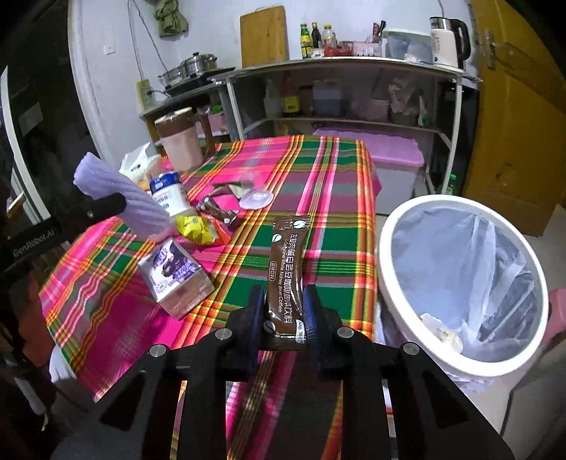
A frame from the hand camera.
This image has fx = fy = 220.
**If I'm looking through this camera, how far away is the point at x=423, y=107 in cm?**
76.6cm

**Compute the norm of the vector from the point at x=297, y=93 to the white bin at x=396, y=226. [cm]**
114.7cm

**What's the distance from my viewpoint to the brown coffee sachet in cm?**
12.8cm

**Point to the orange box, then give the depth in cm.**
orange box not visible

